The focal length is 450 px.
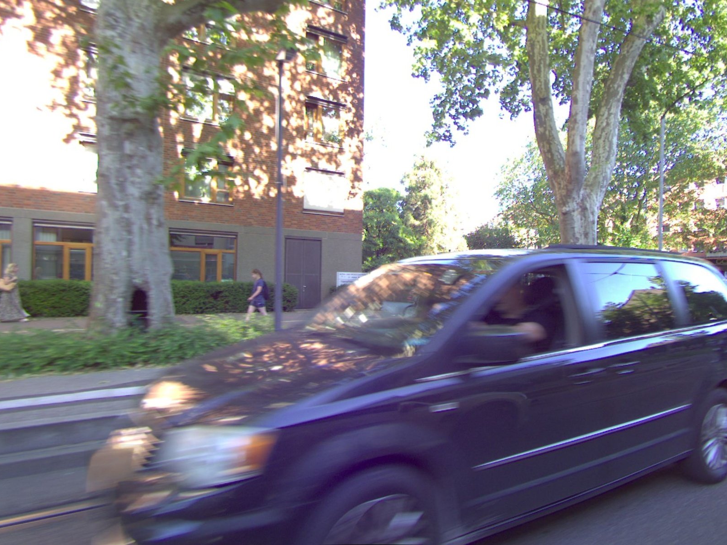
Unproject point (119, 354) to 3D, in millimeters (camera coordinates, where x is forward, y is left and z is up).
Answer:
(5941, 3186, -1036)

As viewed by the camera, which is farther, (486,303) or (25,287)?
(25,287)

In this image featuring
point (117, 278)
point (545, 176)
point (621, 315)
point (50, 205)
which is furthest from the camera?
point (50, 205)

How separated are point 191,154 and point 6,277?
34.5 ft

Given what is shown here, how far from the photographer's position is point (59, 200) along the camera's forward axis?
1549 cm

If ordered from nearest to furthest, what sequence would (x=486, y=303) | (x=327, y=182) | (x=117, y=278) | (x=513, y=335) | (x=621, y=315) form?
(x=513, y=335), (x=621, y=315), (x=486, y=303), (x=117, y=278), (x=327, y=182)

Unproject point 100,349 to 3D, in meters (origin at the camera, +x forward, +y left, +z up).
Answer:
(5.94, 3.43, -0.96)

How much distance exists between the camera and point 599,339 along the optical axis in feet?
10.0

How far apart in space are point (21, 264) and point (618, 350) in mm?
17720

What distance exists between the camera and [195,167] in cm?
609

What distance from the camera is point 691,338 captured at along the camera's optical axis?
3192 mm

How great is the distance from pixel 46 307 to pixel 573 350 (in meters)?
15.4

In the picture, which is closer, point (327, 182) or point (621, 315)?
point (621, 315)

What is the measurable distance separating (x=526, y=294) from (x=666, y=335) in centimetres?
125

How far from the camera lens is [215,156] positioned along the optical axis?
6330mm

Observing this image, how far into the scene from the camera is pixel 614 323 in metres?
2.88

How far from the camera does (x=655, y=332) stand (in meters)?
3.06

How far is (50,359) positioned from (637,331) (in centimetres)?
645

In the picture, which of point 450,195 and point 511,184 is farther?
point 511,184

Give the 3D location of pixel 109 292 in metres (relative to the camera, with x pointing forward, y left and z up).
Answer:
(6.23, 3.47, -0.26)

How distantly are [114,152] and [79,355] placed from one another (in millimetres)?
2696

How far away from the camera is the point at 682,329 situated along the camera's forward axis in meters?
3.30

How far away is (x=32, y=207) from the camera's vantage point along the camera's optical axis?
15.1 meters
